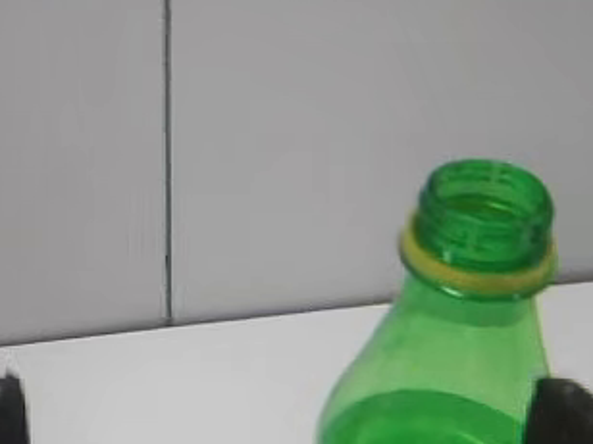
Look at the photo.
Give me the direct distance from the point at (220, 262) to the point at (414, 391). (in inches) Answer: 13.3in
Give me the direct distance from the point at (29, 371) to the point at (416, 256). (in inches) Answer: 13.1in
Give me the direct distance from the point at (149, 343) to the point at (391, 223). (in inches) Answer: 6.2in
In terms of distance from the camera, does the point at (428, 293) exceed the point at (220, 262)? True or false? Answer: False
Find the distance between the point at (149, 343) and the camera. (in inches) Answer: 20.1in
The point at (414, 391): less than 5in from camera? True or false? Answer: False
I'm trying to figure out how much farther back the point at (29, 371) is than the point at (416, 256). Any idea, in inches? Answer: 11.1in
